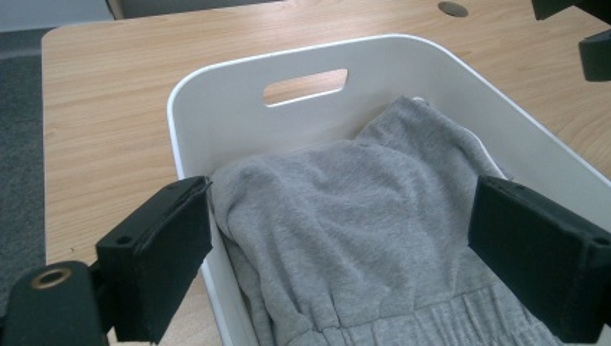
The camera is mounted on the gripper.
Camera-to-point at <232, 229> range? Measure in cm. Use a full sentence.
The camera's distance to the point at <232, 229> comes out to 18.6 cm.
Less than 4 cm from the camera: is that where the point at <186, 242> is? Answer yes or no.
No
In the actual world, the point at <525, 238> is how far from the point at <29, 176>? Measure in cm. Use a full sentence.
In the real scene, the point at <525, 238> and the point at <29, 176> are separated by 119.1 cm, point to point.
Is the point at <160, 303> in front of the point at <15, 167>, as seen from the camera? Answer yes or no.
Yes
Is the point at <274, 191> located more distant from the camera compared to the point at <29, 176>? Answer yes or no.
No
please estimate depth for the point at <525, 238>
Measure in cm. Use a full sentence.
Looking through the camera, the point at <525, 238> is about 7.3 cm away.
